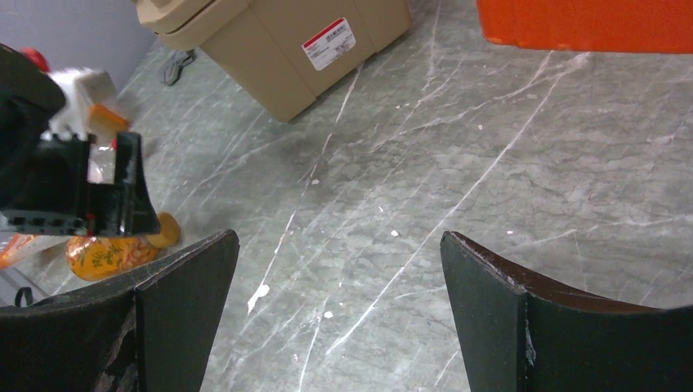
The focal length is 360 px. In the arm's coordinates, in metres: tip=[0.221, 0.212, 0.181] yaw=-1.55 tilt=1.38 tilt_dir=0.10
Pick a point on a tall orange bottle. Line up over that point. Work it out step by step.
Tall orange bottle: pixel (102, 257)
Spot straight below the gripper: (433, 308)
Gap right in the picture ≈ -0.361 m
Gap up in the picture ≈ 0.074 m
Picture right, in the arm's axes = (cos(yaw), sin(yaw)) = (cos(-1.55), sin(-1.55)) = (0.021, -1.000)
Picture up, in the arm's axes = (-sin(yaw), cos(yaw)) = (1.000, 0.021)
Move = gap right * picture right + gap up * picture up = -0.361 * (0.021, -1.000) + 0.074 * (1.000, 0.021) = (0.066, 0.363) m
Target = tip + move = (0.221, 0.212) + (0.066, 0.363) = (0.287, 0.575) m
Length of the move = sqrt(0.066^2 + 0.363^2) = 0.369 m
Already lined up (within 0.02 m)? 0.369 >= 0.02, so no
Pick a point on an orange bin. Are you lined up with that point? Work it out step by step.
Orange bin: pixel (578, 24)
Spot straight below the gripper: (433, 308)
Gap right in the picture ≈ 0.162 m
Gap up in the picture ≈ 0.223 m
Picture right, in the arm's axes = (cos(yaw), sin(yaw)) = (cos(-1.55), sin(-1.55)) = (0.021, -1.000)
Picture up, in the arm's axes = (-sin(yaw), cos(yaw)) = (1.000, 0.021)
Move = gap right * picture right + gap up * picture up = 0.162 * (0.021, -1.000) + 0.223 * (1.000, 0.021) = (0.226, -0.157) m
Target = tip + move = (0.221, 0.212) + (0.226, -0.157) = (0.447, 0.055) m
Length of the move = sqrt(0.226^2 + (-0.157)^2) = 0.275 m
Lined up (within 0.02 m)? 0.275 >= 0.02, so no
